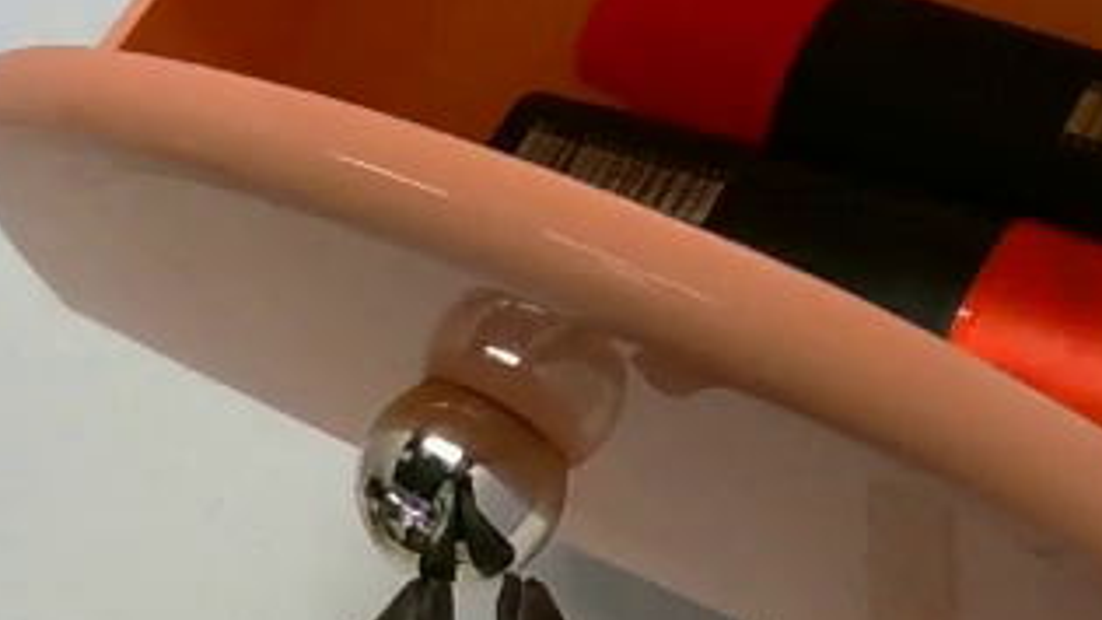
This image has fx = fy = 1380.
1. Looking at the picture, what's the actual width of the small brass knob at (456,485)?
A. 1 cm
B. 2 cm
B
